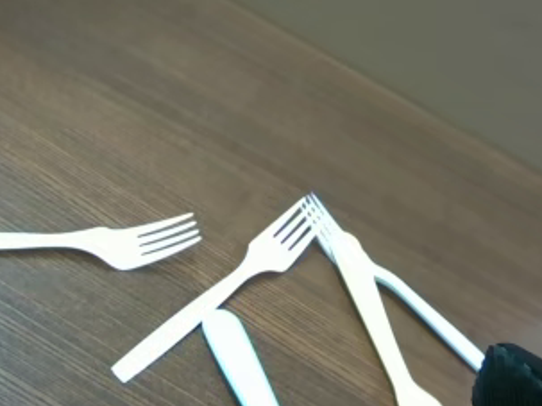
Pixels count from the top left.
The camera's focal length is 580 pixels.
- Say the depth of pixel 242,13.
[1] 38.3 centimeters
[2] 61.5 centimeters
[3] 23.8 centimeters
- 2
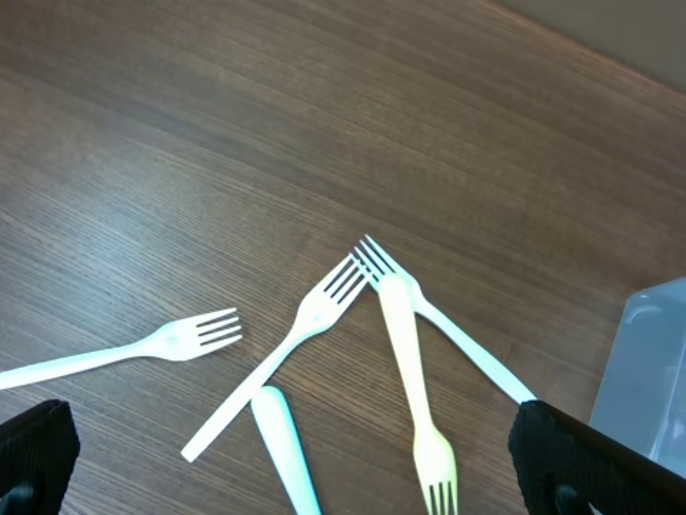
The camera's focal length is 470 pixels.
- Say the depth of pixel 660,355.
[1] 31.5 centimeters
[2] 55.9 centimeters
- 1
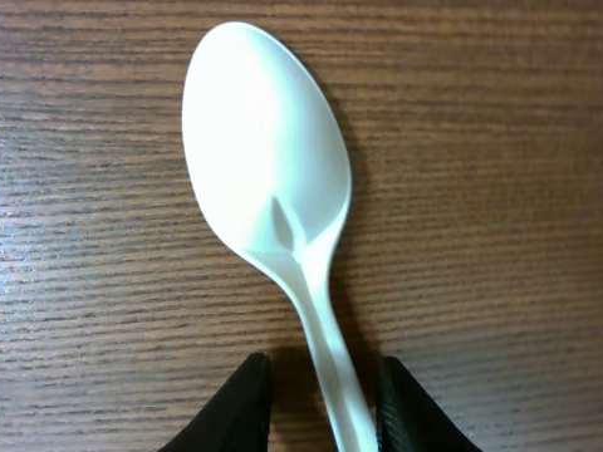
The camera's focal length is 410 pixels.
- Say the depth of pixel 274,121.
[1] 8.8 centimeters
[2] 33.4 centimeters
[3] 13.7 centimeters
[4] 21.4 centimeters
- 1
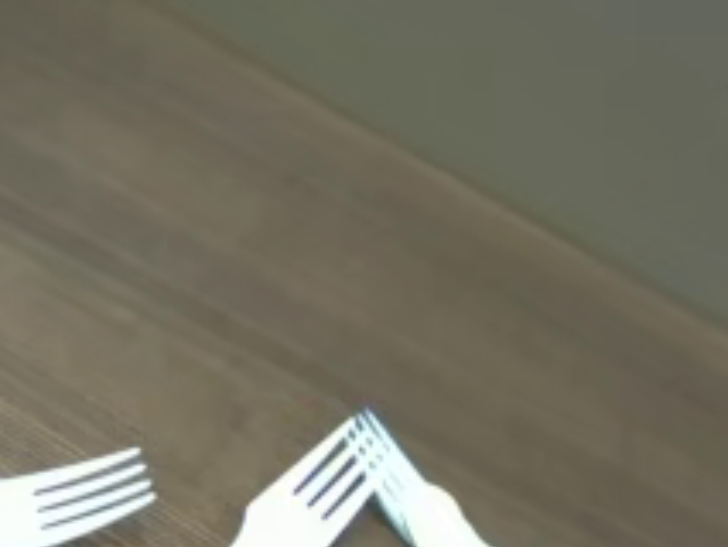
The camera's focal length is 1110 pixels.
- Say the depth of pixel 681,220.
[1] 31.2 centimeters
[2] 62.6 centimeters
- 2
